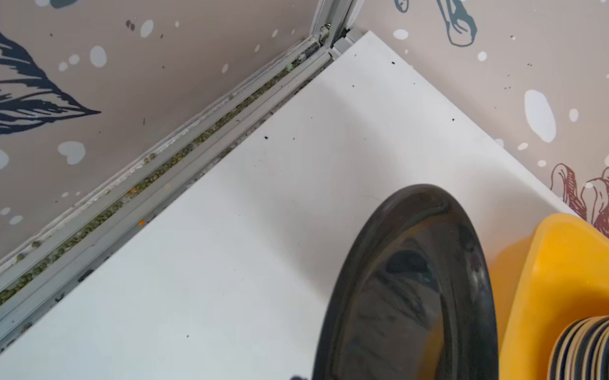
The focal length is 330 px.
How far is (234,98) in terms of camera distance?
38.5 centimetres

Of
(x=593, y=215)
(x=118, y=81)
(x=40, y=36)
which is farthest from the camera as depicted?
(x=593, y=215)

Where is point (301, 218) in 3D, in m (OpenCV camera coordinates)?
(-0.003, 0.025, 0.296)

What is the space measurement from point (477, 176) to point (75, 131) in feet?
1.284

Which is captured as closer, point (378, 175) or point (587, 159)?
point (378, 175)

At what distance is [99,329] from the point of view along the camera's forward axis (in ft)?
0.732

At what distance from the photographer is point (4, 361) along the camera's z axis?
0.203 m

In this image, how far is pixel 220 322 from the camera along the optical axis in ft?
0.801

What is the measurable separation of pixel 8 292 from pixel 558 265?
490 millimetres

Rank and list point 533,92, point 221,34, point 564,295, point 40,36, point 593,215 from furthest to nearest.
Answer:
point 593,215 > point 533,92 > point 564,295 > point 221,34 > point 40,36

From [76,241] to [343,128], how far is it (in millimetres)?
269

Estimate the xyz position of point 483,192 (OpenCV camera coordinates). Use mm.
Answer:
(204, 3, 370)

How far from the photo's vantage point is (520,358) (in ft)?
0.968

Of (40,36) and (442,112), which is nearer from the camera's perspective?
(40,36)

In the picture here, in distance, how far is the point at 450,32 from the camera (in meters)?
0.387

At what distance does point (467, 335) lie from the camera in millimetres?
168

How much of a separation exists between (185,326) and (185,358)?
0.065 ft

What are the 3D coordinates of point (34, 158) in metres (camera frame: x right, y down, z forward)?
(-0.183, -0.020, 0.229)

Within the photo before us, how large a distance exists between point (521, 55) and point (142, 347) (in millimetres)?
441

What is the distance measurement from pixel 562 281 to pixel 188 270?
362 mm

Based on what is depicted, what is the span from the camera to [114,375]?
215mm

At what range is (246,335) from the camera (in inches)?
9.66
